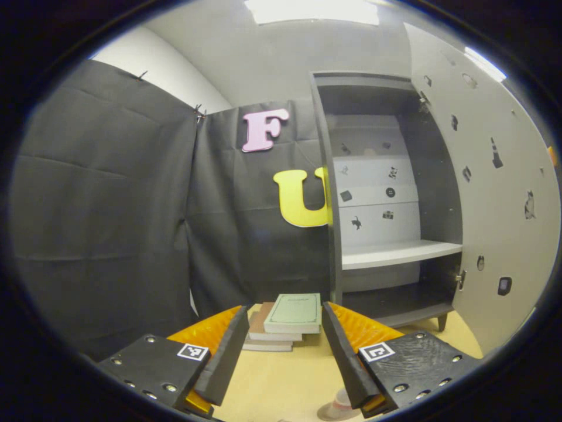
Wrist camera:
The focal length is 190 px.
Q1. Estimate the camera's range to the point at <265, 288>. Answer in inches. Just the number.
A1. 38.7

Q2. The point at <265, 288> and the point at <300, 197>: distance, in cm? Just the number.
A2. 61.6

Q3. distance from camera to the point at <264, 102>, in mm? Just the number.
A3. 1170

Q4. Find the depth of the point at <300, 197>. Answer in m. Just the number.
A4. 0.982

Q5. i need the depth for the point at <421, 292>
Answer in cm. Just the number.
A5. 46.9

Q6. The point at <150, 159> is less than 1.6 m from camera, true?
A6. yep

